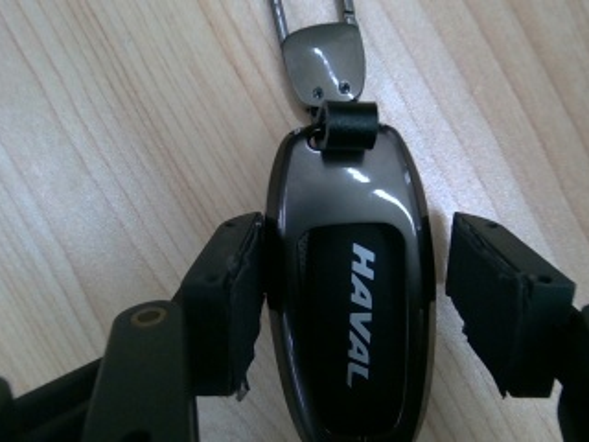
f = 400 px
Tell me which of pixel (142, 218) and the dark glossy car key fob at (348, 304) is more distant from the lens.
pixel (142, 218)
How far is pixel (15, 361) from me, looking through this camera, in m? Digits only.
0.119
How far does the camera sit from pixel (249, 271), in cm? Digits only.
7.6
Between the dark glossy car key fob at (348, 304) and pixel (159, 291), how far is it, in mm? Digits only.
58
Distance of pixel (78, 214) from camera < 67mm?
no
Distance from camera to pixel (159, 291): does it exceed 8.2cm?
yes
